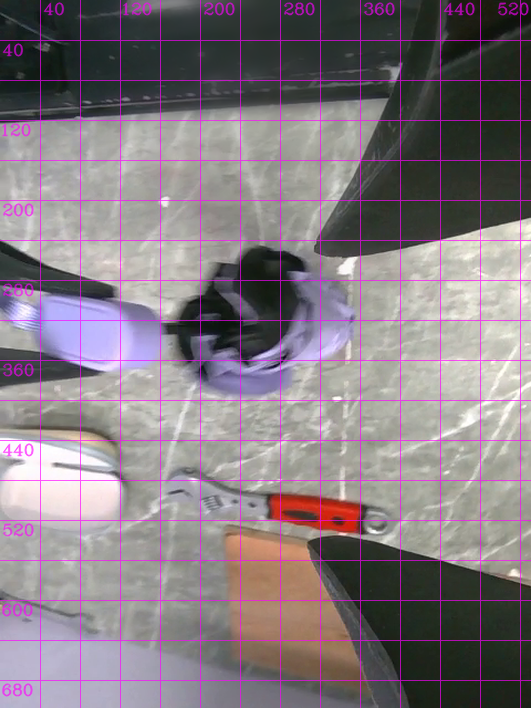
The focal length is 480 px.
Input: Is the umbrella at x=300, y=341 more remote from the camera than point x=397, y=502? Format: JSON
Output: {"result": false}
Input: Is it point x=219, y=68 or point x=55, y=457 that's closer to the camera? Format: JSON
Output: {"result": "point x=219, y=68"}
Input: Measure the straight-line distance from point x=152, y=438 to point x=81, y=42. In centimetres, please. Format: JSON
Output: {"result_cm": 38.7}
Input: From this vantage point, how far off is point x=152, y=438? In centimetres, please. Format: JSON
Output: {"result_cm": 54.9}
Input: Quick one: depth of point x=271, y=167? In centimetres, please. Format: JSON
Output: {"result_cm": 40.9}
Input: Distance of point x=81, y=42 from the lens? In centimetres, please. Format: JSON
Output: {"result_cm": 41.6}
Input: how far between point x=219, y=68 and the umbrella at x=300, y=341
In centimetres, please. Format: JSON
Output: {"result_cm": 25.2}
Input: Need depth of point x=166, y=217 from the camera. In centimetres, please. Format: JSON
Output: {"result_cm": 45.0}
